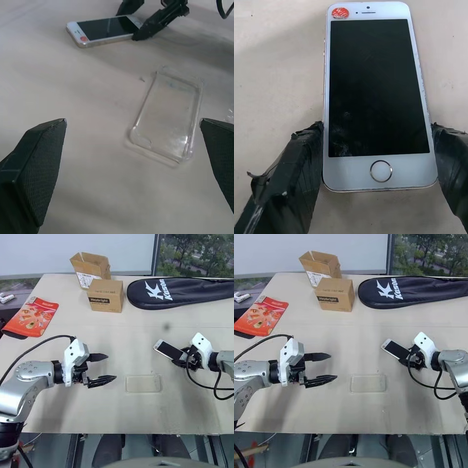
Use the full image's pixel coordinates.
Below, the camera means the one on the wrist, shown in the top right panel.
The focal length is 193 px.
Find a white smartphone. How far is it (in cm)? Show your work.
Position in the image: (374, 88)
Opposite edges: (324, 98), (424, 94)
Size in the image = √((424 − 324)² + (98 − 94)²) = 100 px
Physical size ≈ 5.5 cm
Depth = focal length × physical size ÷ size in the image = 193 × 5.5 ÷ 100 = 10.6 cm
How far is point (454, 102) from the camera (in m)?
0.106
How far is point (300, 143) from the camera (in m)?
0.075
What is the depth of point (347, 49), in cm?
11.5
